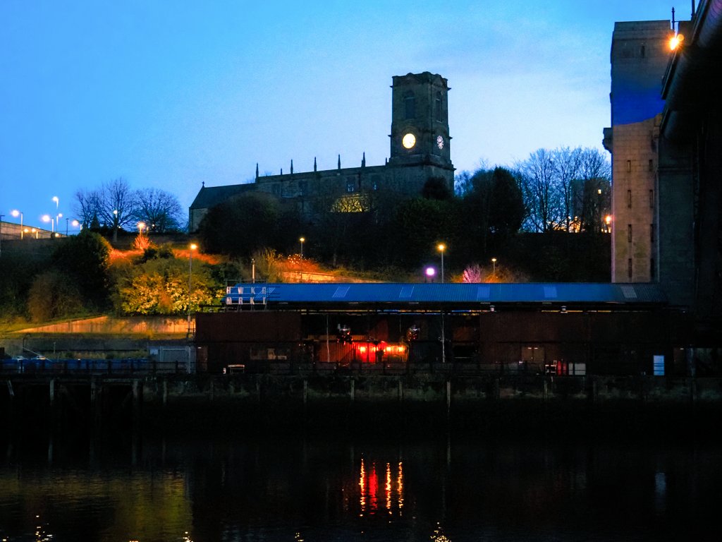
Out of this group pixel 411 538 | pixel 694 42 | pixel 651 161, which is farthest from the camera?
pixel 651 161

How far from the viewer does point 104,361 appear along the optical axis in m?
59.8

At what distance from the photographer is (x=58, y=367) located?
5691 centimetres

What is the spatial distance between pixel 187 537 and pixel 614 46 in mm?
46592

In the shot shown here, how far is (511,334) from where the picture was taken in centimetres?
5684

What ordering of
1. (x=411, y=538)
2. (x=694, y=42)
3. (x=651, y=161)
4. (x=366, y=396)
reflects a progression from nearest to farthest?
(x=411, y=538) → (x=694, y=42) → (x=366, y=396) → (x=651, y=161)

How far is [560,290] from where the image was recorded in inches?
2363

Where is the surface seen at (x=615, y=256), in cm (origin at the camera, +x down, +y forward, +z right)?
(-91, 6500, 1597)

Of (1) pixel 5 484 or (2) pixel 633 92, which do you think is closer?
(1) pixel 5 484

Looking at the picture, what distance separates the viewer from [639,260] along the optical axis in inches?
2547

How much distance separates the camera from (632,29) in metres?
65.6

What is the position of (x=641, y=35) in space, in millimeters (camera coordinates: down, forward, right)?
(-14792, 65250, 17631)

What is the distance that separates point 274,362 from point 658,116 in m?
28.0

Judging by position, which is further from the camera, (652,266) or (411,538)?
(652,266)

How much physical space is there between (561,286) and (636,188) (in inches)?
348

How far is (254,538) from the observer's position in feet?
101

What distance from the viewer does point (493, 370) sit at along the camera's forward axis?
52.2 meters

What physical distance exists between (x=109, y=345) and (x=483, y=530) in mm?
49324

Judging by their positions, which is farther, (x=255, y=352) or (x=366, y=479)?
(x=255, y=352)

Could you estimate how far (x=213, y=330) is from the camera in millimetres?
58438

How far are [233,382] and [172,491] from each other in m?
15.3

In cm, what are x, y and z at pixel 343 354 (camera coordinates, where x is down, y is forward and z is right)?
(501, 6225, -104)

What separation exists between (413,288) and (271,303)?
27.9ft
